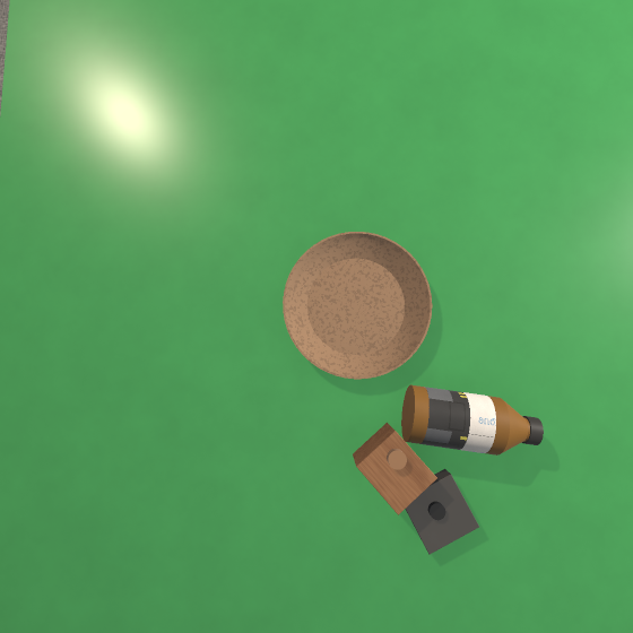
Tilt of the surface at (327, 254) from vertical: 57 degrees
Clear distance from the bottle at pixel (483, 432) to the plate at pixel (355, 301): 0.024 metres
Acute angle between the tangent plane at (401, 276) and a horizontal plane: 30 degrees
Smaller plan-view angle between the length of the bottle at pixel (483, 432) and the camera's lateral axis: 8 degrees
